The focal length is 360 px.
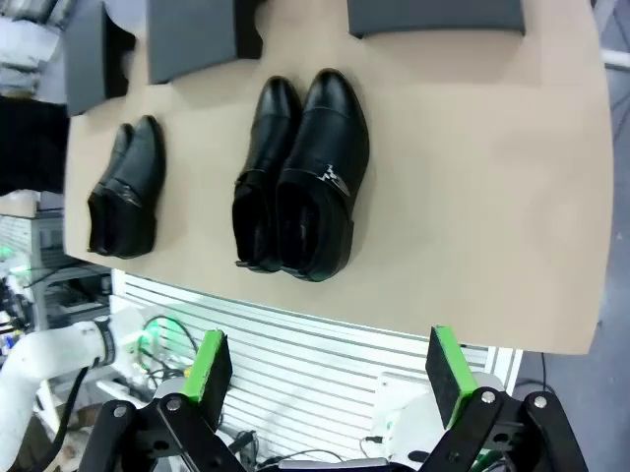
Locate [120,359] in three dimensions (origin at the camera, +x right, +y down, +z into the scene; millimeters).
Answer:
(-507, 302, 797)

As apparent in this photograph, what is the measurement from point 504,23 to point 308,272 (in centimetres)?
36.2

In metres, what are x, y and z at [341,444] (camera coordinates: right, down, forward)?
(0.052, 0.417, 0.656)

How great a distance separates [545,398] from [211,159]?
57.2 cm

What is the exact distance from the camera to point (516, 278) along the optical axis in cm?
37.5

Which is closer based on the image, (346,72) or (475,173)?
(475,173)

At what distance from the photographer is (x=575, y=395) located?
1.15 metres

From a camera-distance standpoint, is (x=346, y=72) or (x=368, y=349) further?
(x=368, y=349)

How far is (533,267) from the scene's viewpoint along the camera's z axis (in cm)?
36.6

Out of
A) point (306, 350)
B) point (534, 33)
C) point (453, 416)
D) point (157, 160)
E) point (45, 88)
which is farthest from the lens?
point (45, 88)

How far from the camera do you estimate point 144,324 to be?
862mm

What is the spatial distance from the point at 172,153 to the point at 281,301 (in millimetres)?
342

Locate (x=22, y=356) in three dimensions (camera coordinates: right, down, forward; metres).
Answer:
(-0.605, 0.233, 0.528)

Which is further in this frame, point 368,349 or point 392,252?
point 368,349

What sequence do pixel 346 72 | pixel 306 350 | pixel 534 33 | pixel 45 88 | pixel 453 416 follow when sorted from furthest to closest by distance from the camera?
pixel 45 88
pixel 306 350
pixel 346 72
pixel 534 33
pixel 453 416

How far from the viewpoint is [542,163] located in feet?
1.15

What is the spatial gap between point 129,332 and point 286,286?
0.57 metres

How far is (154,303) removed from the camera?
865mm

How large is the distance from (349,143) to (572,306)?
0.34 m

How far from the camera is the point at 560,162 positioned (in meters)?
0.34

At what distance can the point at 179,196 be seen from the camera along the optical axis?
60.8 centimetres

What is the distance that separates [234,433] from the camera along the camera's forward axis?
30.93 inches

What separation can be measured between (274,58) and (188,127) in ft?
0.66
